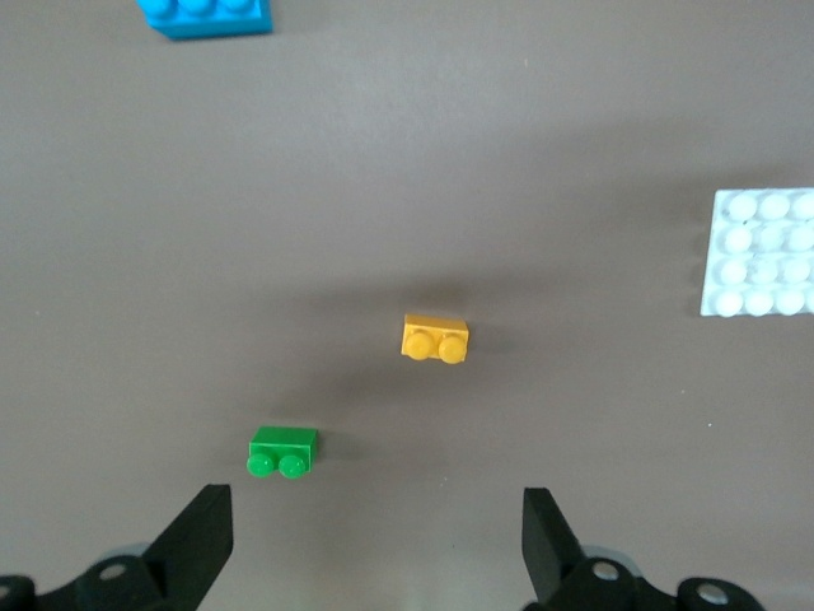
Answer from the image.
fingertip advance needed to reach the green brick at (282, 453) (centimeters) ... 32.5
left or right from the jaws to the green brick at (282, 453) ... left
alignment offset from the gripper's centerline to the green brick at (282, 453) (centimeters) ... 12.0 to the left, then 11.1 down
